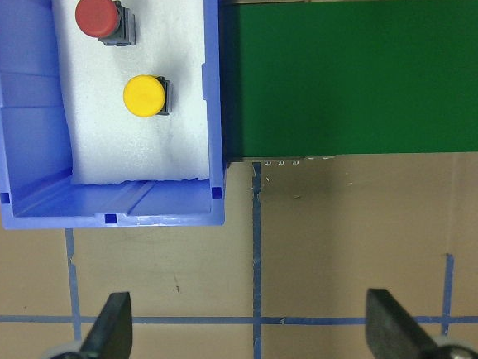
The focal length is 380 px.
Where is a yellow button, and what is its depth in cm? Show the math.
Pixel: (145, 97)
Edges: (147, 75), (147, 117)
Size in pixels = 117 - 75 = 42 px
Physical size ~ 3.7 cm
Depth = focal length * physical size / size in pixels = 380 * 3.7 / 42 = 33.5 cm
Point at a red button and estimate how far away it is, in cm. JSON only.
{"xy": [95, 16], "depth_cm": 34.1}
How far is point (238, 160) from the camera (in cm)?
39.1
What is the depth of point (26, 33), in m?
0.372
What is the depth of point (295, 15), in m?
0.367
